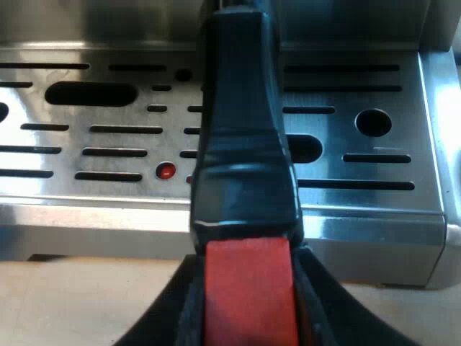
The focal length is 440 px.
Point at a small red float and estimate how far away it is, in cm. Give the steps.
Location: (166, 170)
Edges: (156, 170), (176, 170)
Span in the image = 176 − 156 = 20 px
Physical span ≈ 1.1 cm
Distance = focal length × physical span ÷ span in the image = 440 × 1.1 ÷ 20 = 24.2 cm
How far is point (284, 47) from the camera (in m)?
0.272
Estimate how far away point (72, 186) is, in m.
0.236
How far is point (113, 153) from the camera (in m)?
0.246
